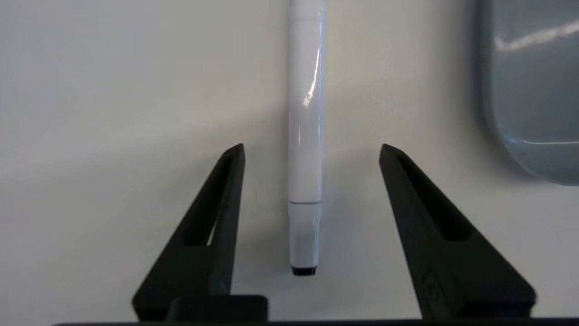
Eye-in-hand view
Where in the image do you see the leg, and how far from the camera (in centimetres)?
I'd need a view that shows the leg, and this one doesn't.
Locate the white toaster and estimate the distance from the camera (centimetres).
The camera can't see the white toaster from here.
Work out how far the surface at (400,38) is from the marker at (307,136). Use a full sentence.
The 3D distance between the surface at (400,38) and the marker at (307,136) comes to 7.3 centimetres.
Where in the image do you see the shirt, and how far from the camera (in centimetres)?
I don't see the shirt anywhere in the frame.
